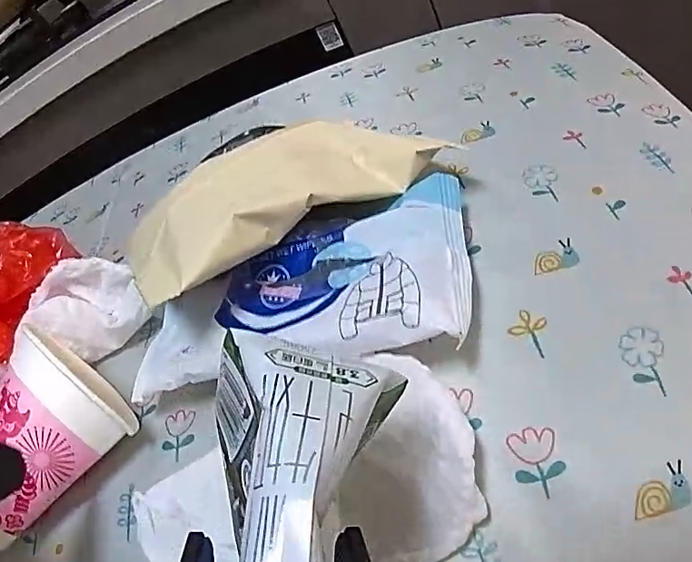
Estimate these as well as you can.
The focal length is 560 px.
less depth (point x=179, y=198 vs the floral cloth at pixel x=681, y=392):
the floral cloth at pixel x=681, y=392
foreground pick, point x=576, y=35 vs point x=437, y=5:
point x=576, y=35
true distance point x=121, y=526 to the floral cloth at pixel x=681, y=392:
20.6 cm
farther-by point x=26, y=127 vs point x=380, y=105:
32.1 cm
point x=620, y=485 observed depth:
14.0 cm
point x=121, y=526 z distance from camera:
18.9 cm
